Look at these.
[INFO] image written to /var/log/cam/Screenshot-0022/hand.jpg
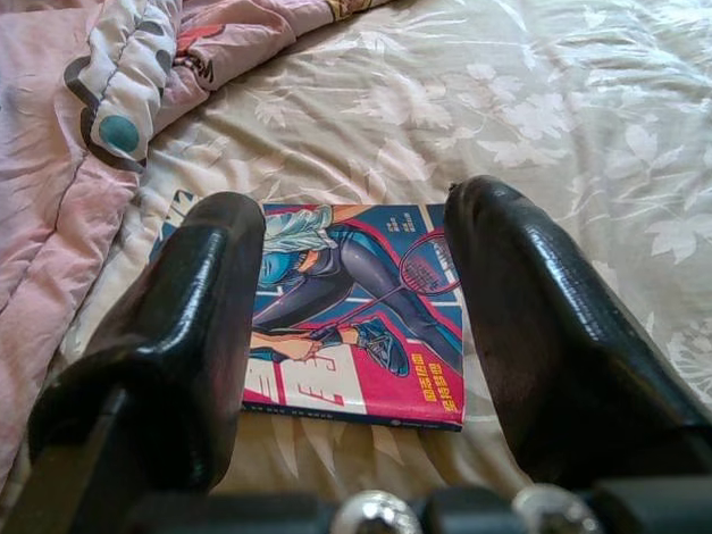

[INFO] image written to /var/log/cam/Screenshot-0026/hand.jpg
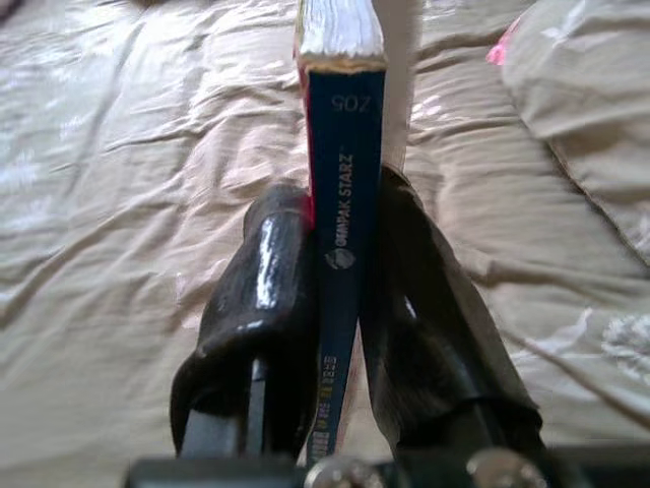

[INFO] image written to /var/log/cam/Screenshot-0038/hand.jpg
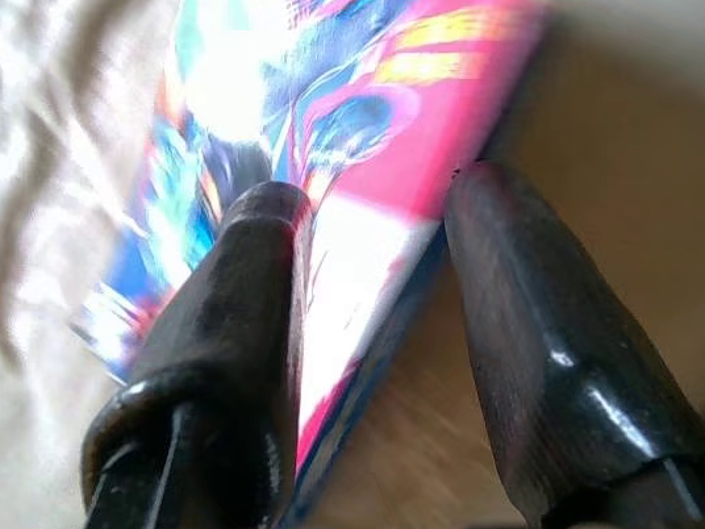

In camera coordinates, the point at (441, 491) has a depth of 165 millimeters.
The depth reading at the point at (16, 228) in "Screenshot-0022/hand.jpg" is 296 millimeters.
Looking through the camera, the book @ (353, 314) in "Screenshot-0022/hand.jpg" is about 281 millimeters away.
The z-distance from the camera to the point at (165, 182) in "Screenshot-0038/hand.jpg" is 228 millimeters.
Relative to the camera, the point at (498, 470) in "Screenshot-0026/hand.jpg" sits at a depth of 54 millimeters.
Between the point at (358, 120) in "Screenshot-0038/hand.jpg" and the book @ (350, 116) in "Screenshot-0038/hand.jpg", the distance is 4 millimeters.
